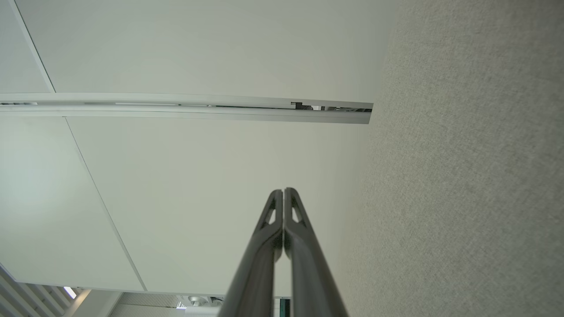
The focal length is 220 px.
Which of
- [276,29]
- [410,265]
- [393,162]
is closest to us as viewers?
[410,265]

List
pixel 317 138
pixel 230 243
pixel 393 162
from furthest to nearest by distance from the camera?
pixel 230 243 > pixel 317 138 > pixel 393 162

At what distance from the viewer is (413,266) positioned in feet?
0.74

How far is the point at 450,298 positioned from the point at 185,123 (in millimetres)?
587

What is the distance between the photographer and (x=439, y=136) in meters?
0.20

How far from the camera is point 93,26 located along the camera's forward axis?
1.519ft

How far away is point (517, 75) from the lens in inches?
4.92

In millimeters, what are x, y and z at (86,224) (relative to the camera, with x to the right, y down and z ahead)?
(-687, 233, 741)

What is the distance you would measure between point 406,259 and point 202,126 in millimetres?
514

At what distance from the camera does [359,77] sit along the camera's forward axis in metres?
0.51

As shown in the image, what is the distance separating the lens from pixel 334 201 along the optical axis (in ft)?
2.31

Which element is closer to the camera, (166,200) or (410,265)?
(410,265)

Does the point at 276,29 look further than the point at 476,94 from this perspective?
Yes

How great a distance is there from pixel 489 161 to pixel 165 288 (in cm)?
115.8

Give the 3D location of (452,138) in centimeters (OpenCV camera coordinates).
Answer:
(14.4, -1.7, 18.0)

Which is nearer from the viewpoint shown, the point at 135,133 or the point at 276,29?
the point at 276,29

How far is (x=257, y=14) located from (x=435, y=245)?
0.50m

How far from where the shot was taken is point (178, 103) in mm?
545

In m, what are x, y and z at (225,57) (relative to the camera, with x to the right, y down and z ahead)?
(-0.127, -0.230, 0.492)

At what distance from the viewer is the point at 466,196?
0.16m

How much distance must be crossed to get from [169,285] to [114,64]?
87.4 centimetres

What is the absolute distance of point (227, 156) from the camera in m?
0.61

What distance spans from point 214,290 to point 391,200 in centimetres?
92.6
